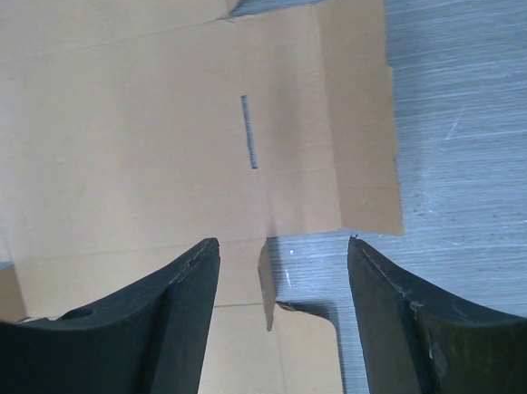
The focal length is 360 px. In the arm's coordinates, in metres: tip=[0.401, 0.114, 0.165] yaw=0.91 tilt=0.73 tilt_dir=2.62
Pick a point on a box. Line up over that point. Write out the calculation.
Box: pixel (168, 124)
Where the gripper would land: (305, 196)
Offset right in the picture ≈ -0.116 m
Offset up in the picture ≈ 0.059 m
Picture right, in the arm's axes = (cos(yaw), sin(yaw)) = (cos(0.91), sin(0.91)) = (0.614, 0.790)
Picture up, in the arm's axes = (-sin(yaw), cos(yaw)) = (-0.790, 0.614)
Move = offset right · picture right + offset up · picture up = -0.116 · (0.614, 0.790) + 0.059 · (-0.790, 0.614) = (-0.118, -0.055) m
Target = tip + move = (0.401, 0.114) + (-0.118, -0.055) = (0.283, 0.059) m
Length of the move = √((-0.118)² + (-0.055)²) = 0.130 m
Lined up to begin with (within 0.02 m)? 0.130 ≥ 0.02, so no
